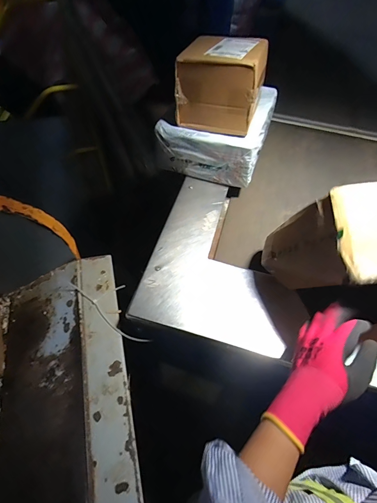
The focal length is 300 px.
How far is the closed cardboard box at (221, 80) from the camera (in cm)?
65.3
